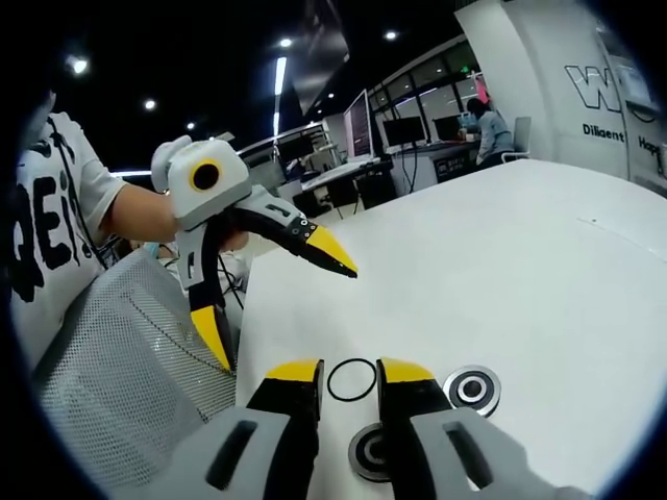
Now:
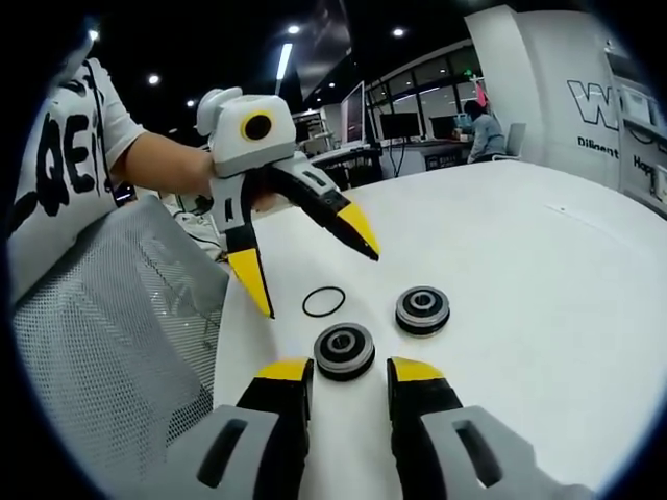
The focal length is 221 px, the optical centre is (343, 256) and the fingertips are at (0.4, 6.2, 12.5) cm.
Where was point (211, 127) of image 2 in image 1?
[164, 183]
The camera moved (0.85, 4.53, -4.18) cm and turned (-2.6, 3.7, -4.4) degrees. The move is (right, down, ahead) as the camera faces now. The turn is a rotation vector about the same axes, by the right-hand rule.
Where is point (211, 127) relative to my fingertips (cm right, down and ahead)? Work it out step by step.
Match in image 1: (164, 183)
Lens distortion: too large to triangulate
Estimated depth ≈ 13.7 cm
Right of the camera ≈ -11.2 cm
Down from the camera ≈ -10.8 cm
From the fingertips = (right, down, depth) − fingertips = (-11.2, -10.8, 13.7) − (0.4, 6.2, 12.5) = (-11.6, -17.0, 1.2) cm
Between the fingers? no
